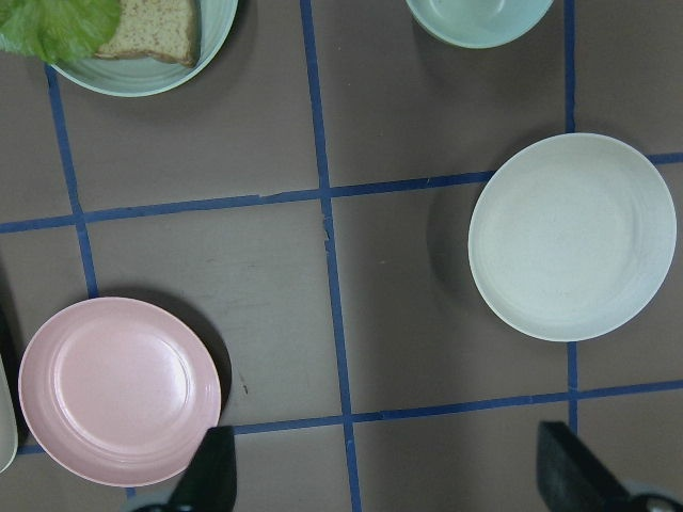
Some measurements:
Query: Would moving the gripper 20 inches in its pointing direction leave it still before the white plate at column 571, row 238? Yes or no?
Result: no
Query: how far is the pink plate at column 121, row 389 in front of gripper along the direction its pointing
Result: about 35.2 centimeters
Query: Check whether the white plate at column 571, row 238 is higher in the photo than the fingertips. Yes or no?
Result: yes
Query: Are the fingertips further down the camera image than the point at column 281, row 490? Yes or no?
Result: no
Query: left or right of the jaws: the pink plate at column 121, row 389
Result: left
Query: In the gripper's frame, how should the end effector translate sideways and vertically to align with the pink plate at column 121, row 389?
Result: left: 24.9 centimeters / down: 12.0 centimeters
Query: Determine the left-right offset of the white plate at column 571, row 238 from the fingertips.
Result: right: 21.4 centimeters
